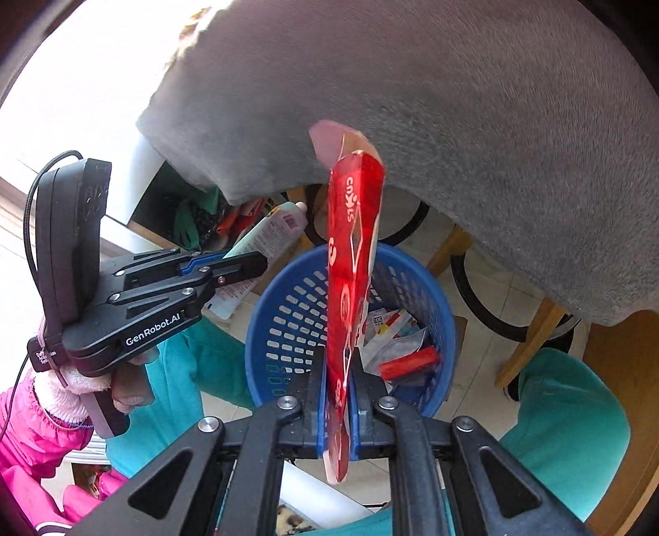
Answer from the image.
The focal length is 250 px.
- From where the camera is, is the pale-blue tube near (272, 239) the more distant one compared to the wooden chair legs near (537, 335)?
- No
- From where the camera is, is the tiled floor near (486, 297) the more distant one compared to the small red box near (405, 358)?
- Yes
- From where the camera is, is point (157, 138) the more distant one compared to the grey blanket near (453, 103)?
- Yes
